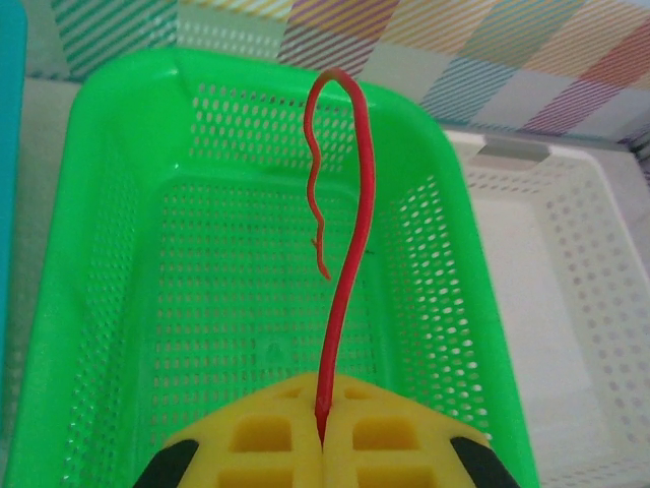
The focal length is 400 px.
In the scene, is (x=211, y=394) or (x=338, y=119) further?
(x=338, y=119)

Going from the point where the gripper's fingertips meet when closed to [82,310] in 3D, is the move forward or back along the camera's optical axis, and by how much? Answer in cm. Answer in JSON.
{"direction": "forward", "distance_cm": 10.6}

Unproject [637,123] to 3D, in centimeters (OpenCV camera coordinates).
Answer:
(46.1, -17.7, 57.2)

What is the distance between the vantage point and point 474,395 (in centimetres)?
25.8

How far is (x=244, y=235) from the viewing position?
329 millimetres

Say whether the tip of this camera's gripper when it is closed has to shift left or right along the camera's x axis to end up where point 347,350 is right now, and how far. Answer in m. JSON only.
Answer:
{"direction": "right", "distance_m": 0.022}

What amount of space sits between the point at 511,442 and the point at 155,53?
0.328 m

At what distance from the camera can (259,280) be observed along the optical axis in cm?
31.9

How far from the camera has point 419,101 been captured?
45.3 centimetres

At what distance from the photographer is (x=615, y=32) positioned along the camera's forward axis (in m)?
0.402

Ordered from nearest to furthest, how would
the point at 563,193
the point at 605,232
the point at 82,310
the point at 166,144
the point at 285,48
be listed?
the point at 82,310 → the point at 166,144 → the point at 285,48 → the point at 605,232 → the point at 563,193

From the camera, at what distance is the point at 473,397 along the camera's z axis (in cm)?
25.9

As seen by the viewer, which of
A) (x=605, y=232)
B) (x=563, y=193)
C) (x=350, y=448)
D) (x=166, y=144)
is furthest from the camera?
(x=563, y=193)

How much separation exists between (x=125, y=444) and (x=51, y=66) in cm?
30.5

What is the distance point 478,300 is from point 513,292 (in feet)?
0.532

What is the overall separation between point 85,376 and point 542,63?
50.2 cm

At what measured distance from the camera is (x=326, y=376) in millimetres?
75

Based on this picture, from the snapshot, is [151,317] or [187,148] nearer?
[151,317]

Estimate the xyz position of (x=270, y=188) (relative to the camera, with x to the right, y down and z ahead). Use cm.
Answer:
(-4.3, -5.0, 35.3)

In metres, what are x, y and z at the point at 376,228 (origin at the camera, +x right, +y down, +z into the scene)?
(0.052, -0.016, 0.366)

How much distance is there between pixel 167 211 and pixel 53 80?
0.158 meters

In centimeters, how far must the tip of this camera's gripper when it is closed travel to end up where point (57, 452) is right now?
14.7

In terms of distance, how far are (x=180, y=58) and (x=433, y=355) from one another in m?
0.272

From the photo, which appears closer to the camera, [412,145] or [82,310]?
[82,310]

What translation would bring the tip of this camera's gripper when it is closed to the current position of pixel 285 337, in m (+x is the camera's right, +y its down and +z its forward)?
(-0.027, 0.036, 0.216)

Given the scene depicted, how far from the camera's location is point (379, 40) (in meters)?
0.367

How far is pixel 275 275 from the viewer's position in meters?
0.325
